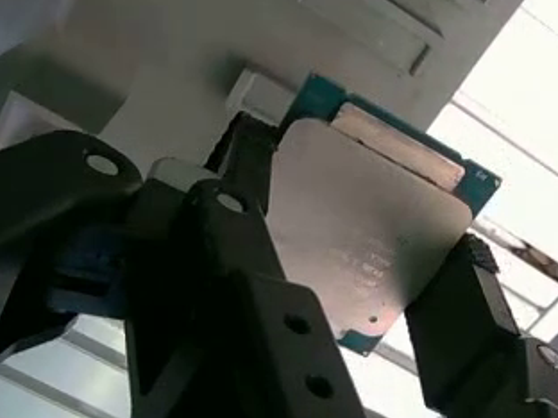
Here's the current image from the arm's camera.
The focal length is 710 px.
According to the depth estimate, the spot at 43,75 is 283mm from the camera.
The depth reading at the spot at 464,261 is 145mm.
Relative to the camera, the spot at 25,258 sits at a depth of 94mm.
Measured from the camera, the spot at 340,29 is 257mm away.
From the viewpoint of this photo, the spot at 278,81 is 274mm away.
